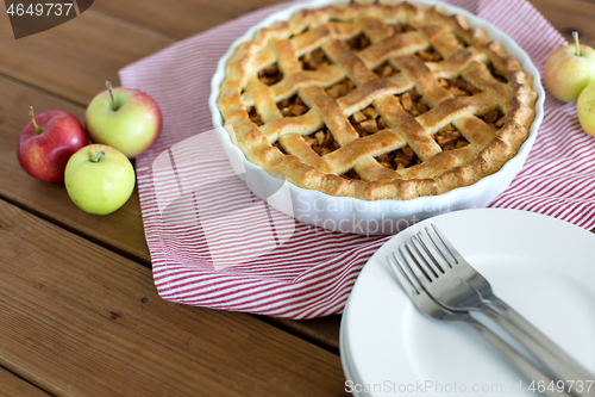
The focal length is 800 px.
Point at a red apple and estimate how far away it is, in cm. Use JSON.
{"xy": [124, 119], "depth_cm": 67.1}
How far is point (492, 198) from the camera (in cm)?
62.5
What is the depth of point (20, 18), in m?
0.84
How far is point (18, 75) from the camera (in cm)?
76.7
